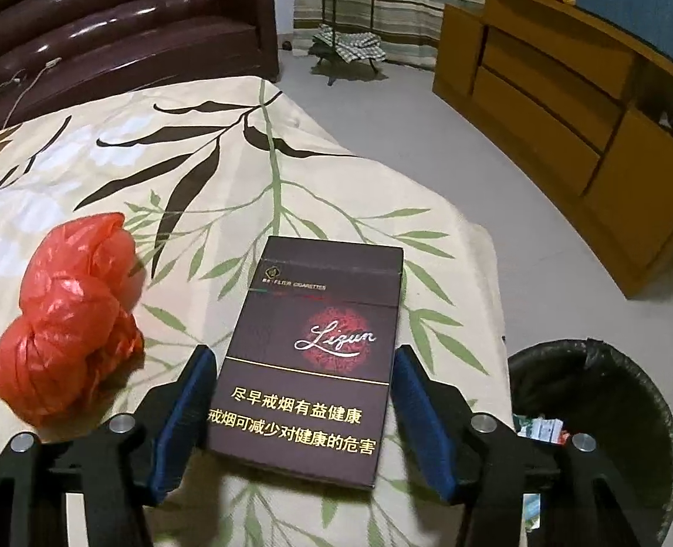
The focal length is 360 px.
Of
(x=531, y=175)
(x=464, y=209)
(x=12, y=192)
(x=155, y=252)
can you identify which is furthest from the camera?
(x=531, y=175)

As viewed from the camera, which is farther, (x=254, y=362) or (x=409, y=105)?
(x=409, y=105)

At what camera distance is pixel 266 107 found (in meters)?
0.312

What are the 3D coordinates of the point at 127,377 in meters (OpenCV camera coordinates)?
(-0.083, 0.043, 0.125)

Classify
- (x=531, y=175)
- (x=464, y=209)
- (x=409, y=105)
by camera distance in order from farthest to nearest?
(x=409, y=105)
(x=531, y=175)
(x=464, y=209)

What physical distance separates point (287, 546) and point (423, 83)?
2062mm

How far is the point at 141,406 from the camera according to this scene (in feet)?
0.256

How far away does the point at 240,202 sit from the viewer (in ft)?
0.627

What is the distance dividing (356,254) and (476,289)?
65 millimetres

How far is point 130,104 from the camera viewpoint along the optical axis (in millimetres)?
306

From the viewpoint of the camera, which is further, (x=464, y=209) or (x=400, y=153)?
(x=400, y=153)

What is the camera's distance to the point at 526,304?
887mm

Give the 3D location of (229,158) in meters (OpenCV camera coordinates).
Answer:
(-0.072, -0.078, 0.229)

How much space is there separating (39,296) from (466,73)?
1676 mm

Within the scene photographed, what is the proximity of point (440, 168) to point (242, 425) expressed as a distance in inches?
50.64

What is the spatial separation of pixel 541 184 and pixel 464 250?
1271 millimetres

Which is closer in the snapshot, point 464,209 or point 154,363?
point 154,363

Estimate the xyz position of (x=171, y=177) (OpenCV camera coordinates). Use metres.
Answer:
(-0.106, -0.062, 0.211)

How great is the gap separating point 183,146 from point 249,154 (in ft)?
0.193

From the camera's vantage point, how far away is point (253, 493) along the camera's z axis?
0.102 m

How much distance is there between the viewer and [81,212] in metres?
0.180

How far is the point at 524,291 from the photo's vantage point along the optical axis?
0.914m

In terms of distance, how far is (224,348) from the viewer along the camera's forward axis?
0.137 meters
